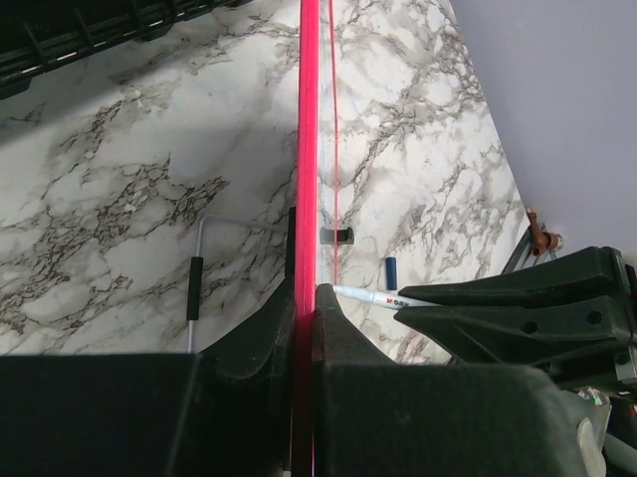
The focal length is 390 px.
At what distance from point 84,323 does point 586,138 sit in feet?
2.60

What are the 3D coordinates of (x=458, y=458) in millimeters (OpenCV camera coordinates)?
(10, 16, 29)

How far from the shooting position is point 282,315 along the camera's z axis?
0.10 metres

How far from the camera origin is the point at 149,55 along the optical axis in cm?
32.5

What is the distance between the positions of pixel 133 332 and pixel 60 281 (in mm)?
63

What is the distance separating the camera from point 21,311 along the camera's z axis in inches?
10.06

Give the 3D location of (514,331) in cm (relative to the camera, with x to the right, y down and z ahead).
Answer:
(11.3, 5.2, 22.6)

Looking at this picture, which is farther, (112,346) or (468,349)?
(112,346)

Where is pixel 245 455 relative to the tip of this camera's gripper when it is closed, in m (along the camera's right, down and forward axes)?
(-0.005, 0.012, -0.093)

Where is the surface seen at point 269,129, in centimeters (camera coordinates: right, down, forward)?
(-5.3, -11.6, 39.8)

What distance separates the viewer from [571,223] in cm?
77.9

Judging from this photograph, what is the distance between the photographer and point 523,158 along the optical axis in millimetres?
764

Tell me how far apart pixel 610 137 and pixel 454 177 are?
0.29 metres

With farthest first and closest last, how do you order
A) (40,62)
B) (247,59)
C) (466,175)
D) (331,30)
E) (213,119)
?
(466,175) → (331,30) → (247,59) → (213,119) → (40,62)

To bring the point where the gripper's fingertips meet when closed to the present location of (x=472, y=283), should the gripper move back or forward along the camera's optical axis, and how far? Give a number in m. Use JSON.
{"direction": "forward", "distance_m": 0.107}

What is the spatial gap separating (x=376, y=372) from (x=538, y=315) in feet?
0.75

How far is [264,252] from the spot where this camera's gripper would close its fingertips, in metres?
0.24

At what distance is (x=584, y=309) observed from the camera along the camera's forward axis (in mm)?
209

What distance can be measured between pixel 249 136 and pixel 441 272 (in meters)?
0.35

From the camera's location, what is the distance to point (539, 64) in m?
0.66

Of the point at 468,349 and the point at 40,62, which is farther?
the point at 468,349

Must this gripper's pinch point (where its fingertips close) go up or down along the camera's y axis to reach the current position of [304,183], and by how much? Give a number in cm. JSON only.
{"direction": "up", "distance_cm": 3.6}

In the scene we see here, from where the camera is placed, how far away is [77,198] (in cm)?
28.2

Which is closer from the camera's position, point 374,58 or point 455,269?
point 374,58

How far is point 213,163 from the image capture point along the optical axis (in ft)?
1.16

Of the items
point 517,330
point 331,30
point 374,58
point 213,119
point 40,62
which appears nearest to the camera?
point 40,62

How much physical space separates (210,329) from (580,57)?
697 mm
